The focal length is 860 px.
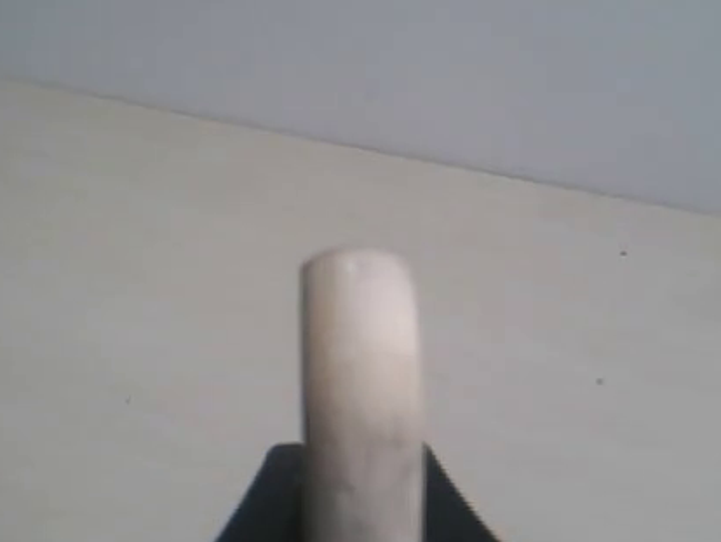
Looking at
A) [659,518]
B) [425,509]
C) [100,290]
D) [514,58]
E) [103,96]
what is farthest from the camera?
[103,96]

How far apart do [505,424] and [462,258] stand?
13.2 cm

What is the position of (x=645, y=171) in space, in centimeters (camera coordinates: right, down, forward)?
(17.2, -6.0, 52.7)

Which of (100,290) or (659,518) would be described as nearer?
(659,518)

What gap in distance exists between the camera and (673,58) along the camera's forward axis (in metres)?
0.483

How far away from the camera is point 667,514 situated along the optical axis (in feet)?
1.135

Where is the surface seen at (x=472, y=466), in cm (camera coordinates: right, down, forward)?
(4.8, 8.3, 36.9)

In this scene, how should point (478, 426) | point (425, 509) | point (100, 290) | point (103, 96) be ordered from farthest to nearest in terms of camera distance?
1. point (103, 96)
2. point (100, 290)
3. point (478, 426)
4. point (425, 509)

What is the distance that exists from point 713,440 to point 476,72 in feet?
0.881

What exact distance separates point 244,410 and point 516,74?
10.66 inches

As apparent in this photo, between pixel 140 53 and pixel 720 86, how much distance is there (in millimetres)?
414

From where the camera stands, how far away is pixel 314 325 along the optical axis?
0.265 feet

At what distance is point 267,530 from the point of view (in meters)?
0.091

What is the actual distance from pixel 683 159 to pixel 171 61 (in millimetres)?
372

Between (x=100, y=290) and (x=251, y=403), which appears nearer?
(x=251, y=403)

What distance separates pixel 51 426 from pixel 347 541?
350mm

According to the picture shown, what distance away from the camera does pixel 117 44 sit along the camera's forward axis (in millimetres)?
665

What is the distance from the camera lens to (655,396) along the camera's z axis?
400 mm

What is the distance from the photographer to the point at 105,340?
0.446 meters

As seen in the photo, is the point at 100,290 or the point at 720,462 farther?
the point at 100,290

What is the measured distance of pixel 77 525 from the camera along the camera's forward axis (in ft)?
1.147

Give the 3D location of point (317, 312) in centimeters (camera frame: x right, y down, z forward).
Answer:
(-0.4, 0.4, 8.1)

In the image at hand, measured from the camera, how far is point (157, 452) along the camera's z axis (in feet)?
1.251
